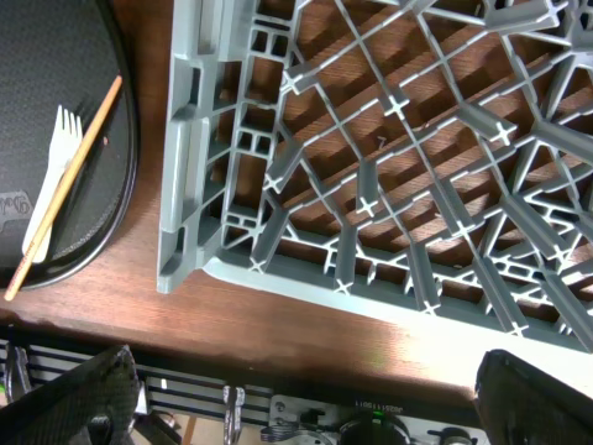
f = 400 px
**Question:** How far does the wooden stick at (x=90, y=136) sit to either side of the jaws (mm)?
**Answer:** 172 millimeters to the left to line up with the wooden stick at (x=90, y=136).

**Question:** Find the gripper displacement, left-right and up-down in the camera view, that aligns it with the shallow black tray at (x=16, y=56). I need it in mm.
**Answer:** Jog 224 millimeters to the left and 60 millimeters up.

**Question:** In the direction the gripper is pointing, how far off is the wooden stick at (x=90, y=136) (mm)?
**Answer:** 239 millimeters along the approach axis.

**Question:** Robot, how far forward along the tool axis is the shallow black tray from your fingertips (mm)?
**Answer:** Around 255 millimeters forward.

